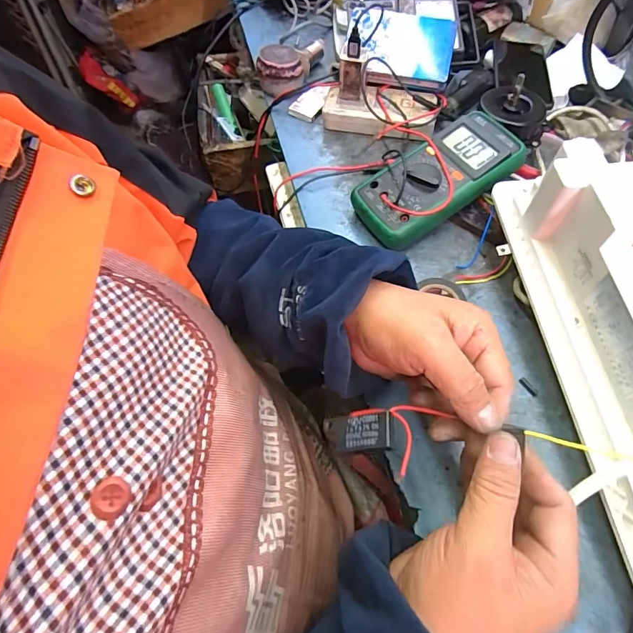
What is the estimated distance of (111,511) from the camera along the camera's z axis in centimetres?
21.0

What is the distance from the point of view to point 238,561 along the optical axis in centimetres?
27.1

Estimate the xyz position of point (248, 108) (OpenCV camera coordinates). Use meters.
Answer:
(-0.111, -0.356, 0.702)

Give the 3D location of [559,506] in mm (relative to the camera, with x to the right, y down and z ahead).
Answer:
(137, 104, 234)

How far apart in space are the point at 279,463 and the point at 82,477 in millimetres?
154

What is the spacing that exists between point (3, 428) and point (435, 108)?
1.712 ft

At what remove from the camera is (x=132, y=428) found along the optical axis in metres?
0.232

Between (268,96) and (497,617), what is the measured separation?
0.628 m

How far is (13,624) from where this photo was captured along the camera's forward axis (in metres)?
0.173

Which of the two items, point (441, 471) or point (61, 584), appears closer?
point (61, 584)

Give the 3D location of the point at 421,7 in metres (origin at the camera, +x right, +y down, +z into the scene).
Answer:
(0.163, -0.485, 0.591)

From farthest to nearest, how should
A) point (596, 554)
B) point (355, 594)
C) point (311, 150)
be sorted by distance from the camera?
point (311, 150)
point (596, 554)
point (355, 594)

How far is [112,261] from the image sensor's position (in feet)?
0.826

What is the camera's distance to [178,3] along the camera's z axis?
1134 millimetres

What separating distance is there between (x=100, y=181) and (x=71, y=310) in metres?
0.073

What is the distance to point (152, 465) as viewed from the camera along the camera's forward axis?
231mm

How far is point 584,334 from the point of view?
1.049ft

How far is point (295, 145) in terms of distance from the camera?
0.548m

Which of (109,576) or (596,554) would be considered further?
(596,554)

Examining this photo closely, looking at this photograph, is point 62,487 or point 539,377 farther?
point 539,377

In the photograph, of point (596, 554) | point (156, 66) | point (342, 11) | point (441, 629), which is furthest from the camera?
point (156, 66)

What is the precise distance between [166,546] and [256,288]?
0.162m

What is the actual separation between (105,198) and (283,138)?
38.3 cm
